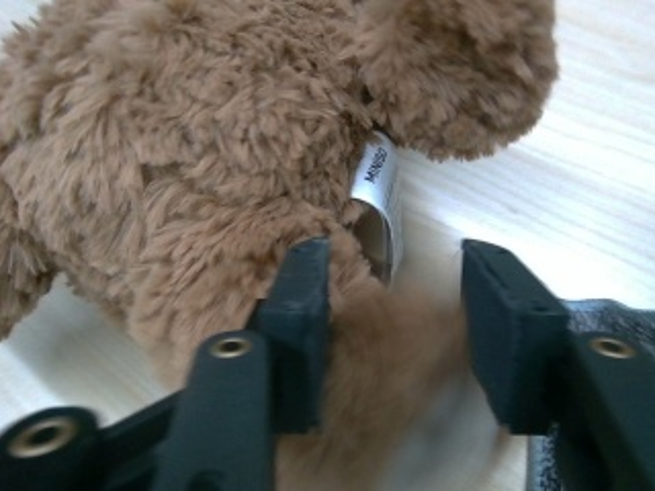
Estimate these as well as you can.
(1) what is distance of the surface at <330, 213> to the camera
Report lengths in m.
Solution: 0.149 m.
(2) what is distance of the surface at <428, 70> to the camera
Report lengths in m.
Solution: 0.152 m.
(3) what is distance of the surface at <62, 74> to the camera
Report lengths in m.
Solution: 0.152 m.
(4) what is distance of the surface at <336, 54> to the camera
Report lengths in m.
Solution: 0.162 m.
(5) what is distance of the surface at <617, 226> to the camera
Report lengths in m.
Solution: 0.199 m.
